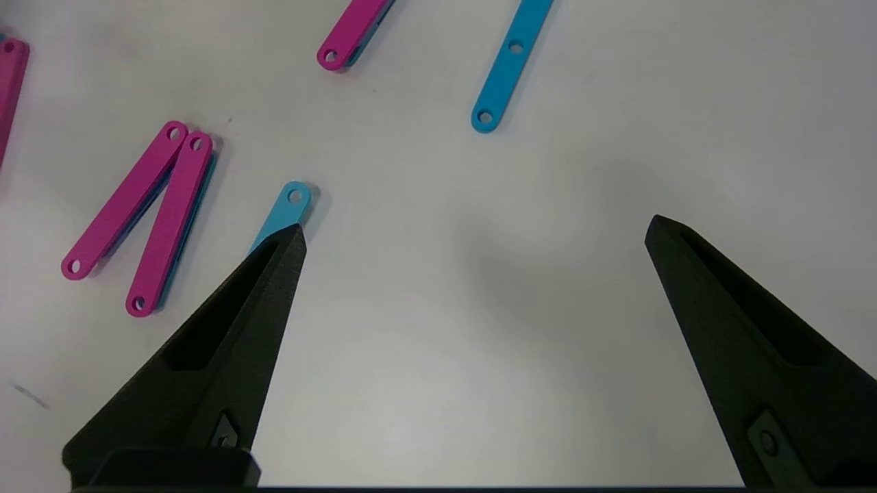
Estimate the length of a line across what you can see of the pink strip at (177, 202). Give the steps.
Real size: about 12.8 cm
Opposite edges: (136, 316), (203, 133)
Size in pixels = sqrt((203 - 136)^2 + (316 - 133)^2) = 195 px
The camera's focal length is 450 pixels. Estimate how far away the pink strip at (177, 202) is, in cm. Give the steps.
Distance from the camera = focal length * real size / size in pixels = 450 * 12.8 / 195 = 29.5 cm
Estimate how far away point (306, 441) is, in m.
0.270
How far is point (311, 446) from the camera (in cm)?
27.0
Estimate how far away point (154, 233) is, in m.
0.294
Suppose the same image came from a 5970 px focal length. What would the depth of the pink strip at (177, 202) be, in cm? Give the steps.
Distance from the camera = focal length * real size / size in pixels = 5970 * 12.8 / 195 = 391.9 cm
